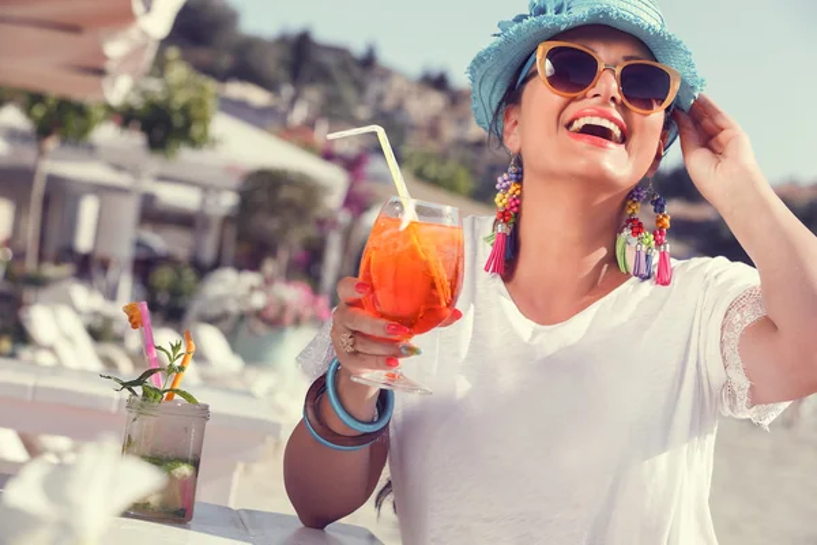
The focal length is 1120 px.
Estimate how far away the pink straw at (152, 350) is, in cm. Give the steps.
Edges: (141, 301), (157, 387)
Actual size ≈ 13.8 cm
Size in pixels = √((157 - 141)² + (387 - 301)²) = 87 px
Depth = focal length × actual size / size in pixels = 1120 × 13.8 / 87 = 177.7 cm
